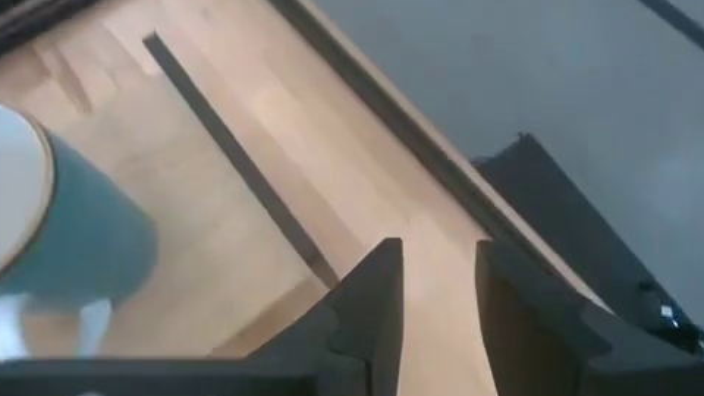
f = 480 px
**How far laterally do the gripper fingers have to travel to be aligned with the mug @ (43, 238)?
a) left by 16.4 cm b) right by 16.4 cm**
a) left by 16.4 cm

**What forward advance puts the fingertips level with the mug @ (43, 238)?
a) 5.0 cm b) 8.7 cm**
b) 8.7 cm

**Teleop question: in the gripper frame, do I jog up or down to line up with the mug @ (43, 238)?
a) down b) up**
a) down

